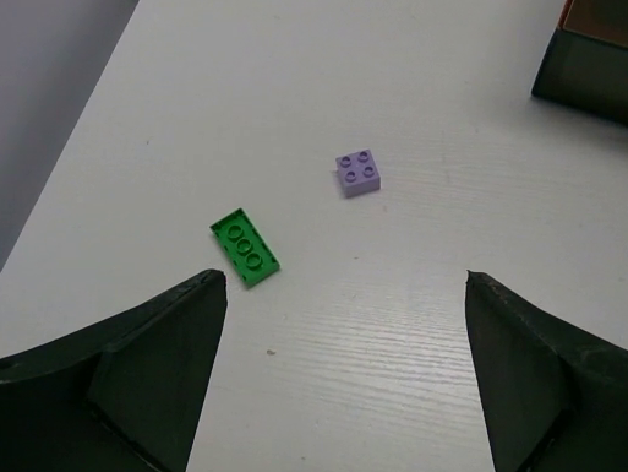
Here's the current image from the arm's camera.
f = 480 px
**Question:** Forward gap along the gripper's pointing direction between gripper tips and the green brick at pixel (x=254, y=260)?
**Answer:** 14.9 cm

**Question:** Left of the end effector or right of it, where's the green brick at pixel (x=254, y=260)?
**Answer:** Left

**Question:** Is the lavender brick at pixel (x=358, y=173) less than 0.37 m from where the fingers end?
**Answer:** Yes

